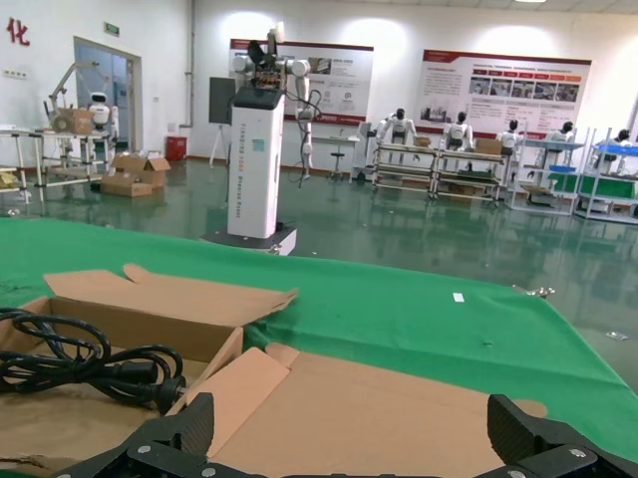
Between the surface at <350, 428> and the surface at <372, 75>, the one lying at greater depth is the surface at <372, 75>.
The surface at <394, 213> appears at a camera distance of 476.8 cm.
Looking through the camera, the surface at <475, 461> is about 32.4 cm away.
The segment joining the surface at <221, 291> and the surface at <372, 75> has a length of 626.4 cm.
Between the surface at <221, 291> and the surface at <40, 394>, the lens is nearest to the surface at <40, 394>.
